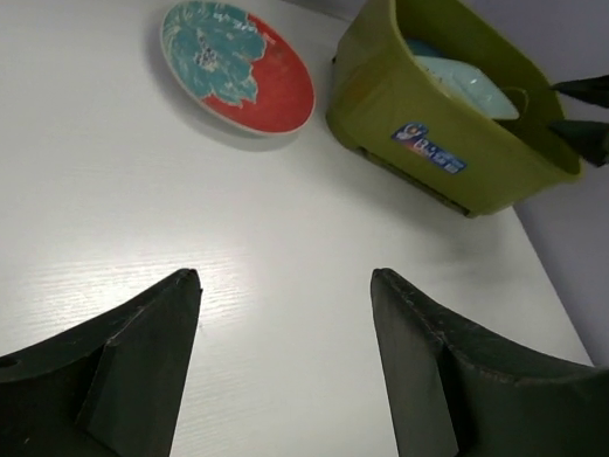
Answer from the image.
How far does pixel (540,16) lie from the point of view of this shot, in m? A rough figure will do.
Pixel (540,16) sits about 0.82 meters away.
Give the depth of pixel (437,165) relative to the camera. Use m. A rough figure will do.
The camera is 0.64 meters from pixel (437,165).
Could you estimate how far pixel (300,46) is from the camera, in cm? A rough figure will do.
It's roughly 70 centimeters from the lens.
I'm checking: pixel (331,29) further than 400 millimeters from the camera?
Yes
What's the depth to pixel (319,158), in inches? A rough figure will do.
It's roughly 24 inches from the lens.
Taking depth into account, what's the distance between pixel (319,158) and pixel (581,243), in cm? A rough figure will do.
Roughly 51 centimeters in a straight line.
